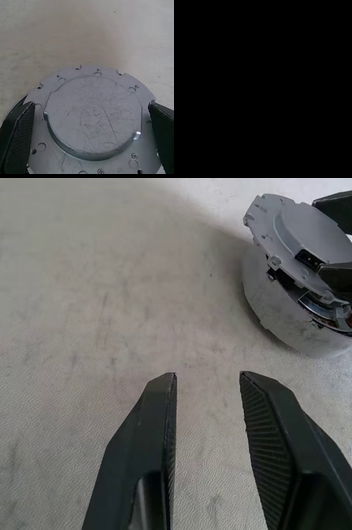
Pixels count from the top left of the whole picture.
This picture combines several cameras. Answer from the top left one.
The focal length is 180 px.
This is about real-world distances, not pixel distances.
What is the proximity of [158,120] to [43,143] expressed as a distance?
57mm

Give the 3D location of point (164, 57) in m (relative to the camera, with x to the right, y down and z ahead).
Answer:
(0.075, -0.029, 0.182)

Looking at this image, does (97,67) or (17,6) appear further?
(17,6)

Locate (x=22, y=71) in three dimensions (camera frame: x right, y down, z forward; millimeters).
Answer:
(-61, -15, 167)

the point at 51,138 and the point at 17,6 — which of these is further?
the point at 17,6

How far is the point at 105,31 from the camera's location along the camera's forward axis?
0.202 metres

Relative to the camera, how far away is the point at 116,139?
8.8cm

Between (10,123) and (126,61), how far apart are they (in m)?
0.130

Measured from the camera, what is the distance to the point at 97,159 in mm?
84

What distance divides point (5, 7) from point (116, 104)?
21.9 cm

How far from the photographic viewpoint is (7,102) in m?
0.144

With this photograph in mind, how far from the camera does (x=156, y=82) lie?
0.537 feet

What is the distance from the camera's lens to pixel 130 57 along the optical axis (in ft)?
0.588

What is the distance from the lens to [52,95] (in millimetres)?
103

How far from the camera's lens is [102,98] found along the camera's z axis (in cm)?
10.3

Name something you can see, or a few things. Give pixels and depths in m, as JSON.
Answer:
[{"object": "lid", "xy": [95, 122], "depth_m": 0.093}]

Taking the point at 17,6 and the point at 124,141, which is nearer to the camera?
the point at 124,141

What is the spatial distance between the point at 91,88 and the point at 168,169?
0.176ft
